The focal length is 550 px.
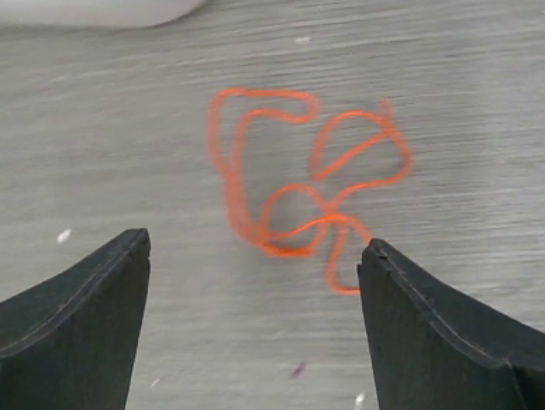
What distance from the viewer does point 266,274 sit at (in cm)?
29.7

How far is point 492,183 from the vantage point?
28.3 centimetres

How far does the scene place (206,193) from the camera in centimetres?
30.1

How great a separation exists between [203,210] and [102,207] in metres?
0.059

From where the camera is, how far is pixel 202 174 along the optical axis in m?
0.301

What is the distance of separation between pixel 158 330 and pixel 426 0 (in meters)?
0.228

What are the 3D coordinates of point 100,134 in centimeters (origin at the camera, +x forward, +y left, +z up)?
(30.8, 9.7, 4.0)

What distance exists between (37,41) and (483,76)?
0.818ft

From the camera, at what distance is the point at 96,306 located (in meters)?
0.104

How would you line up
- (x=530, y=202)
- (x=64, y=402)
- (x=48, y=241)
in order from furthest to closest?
(x=48, y=241), (x=530, y=202), (x=64, y=402)

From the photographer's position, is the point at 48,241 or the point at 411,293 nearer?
the point at 411,293

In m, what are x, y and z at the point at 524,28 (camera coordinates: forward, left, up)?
(0.280, -0.130, 0.091)

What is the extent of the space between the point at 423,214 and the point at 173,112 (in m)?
0.145

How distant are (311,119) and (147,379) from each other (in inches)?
6.63

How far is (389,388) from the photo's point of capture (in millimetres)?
120

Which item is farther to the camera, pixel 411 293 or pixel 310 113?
pixel 310 113

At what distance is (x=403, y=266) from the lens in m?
0.121

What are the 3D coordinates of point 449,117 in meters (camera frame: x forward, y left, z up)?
(0.285, -0.092, 0.045)

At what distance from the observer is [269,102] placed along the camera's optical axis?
29.7 centimetres

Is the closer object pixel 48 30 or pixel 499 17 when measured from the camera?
pixel 499 17

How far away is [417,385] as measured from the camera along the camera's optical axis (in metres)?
0.098

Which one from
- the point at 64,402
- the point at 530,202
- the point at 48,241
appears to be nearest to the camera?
the point at 64,402

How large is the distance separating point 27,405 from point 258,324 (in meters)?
0.226
